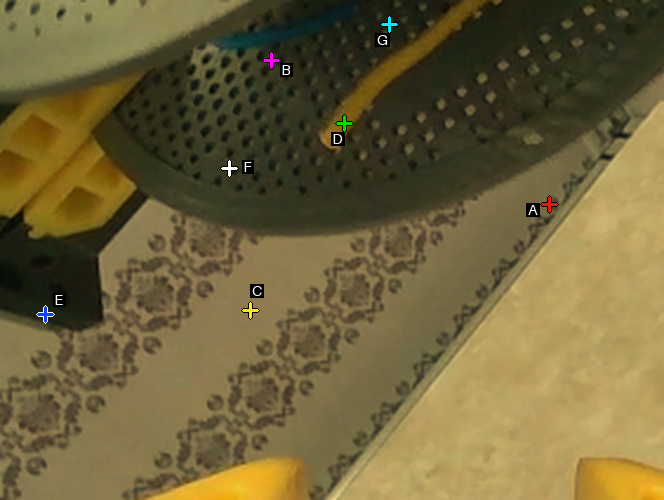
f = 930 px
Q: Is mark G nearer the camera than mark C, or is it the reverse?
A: mark G
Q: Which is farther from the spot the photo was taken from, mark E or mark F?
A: mark E
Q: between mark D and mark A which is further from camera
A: mark A
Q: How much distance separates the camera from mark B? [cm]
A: 19.6
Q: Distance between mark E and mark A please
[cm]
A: 72.3
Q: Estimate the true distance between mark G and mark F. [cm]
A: 4.5
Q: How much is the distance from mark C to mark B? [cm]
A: 61.2
